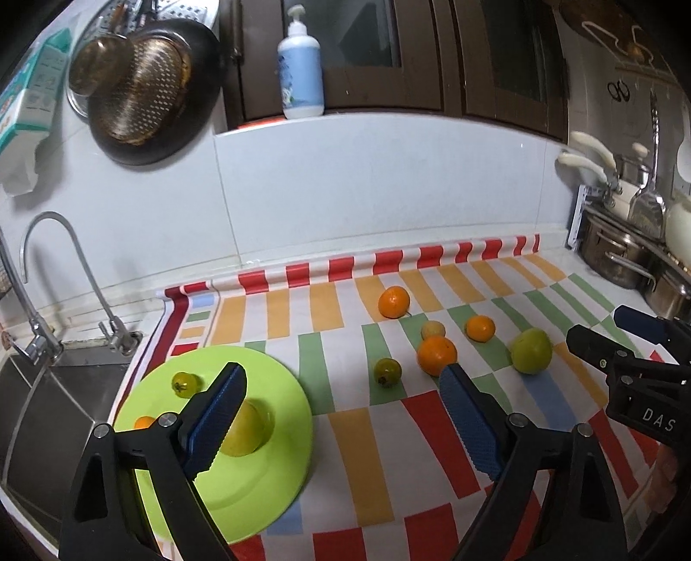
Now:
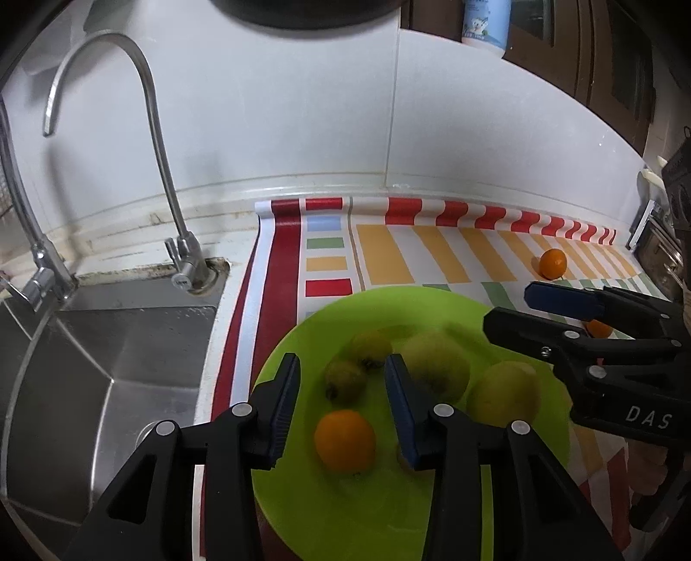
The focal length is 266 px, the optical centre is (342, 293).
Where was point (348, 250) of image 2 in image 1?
[209, 320]
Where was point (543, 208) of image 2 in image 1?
[412, 242]
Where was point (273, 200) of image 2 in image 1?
[166, 288]
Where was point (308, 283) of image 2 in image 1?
[175, 347]
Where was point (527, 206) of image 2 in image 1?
[388, 245]
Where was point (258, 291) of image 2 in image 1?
[150, 354]
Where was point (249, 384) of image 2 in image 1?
[131, 405]
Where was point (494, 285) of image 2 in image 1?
[312, 336]
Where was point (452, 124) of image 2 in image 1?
[278, 198]
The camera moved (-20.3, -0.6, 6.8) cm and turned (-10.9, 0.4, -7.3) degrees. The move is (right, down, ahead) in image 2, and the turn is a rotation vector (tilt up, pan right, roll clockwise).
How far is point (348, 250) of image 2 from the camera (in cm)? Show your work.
Match in image 1: (209, 320)
Lens distortion: too large to triangulate
Depth by eye ~ 28.4 cm
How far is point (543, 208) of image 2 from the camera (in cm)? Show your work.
Match in image 1: (412, 242)
Lens distortion: too large to triangulate
Depth by eye ~ 32.9 cm
